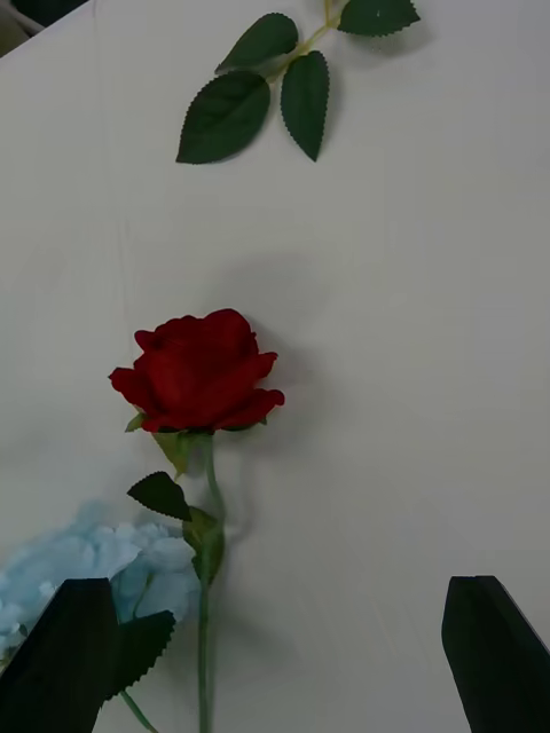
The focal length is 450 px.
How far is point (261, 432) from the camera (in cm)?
28.9
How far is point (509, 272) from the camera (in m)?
0.225
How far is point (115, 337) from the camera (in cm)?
33.9
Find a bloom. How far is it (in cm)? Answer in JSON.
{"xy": [143, 568], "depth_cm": 28.8}
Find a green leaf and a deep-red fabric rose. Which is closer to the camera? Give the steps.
Green leaf: at (226, 116), depth ≈ 28.1 cm
Deep-red fabric rose: at (217, 370), depth ≈ 23.1 cm
Compare the depths: 23.1 < 28.1
Answer: deep-red fabric rose
